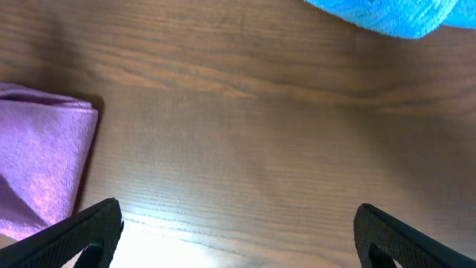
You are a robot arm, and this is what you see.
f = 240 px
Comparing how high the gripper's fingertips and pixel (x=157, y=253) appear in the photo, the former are higher.
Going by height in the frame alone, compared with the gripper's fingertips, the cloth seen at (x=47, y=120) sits higher.
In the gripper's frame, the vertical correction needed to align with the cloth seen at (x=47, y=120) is 2.2 centimetres down.
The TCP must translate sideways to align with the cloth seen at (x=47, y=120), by 20.2 centimetres to the left.
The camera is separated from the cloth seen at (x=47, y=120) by 25.4 centimetres.
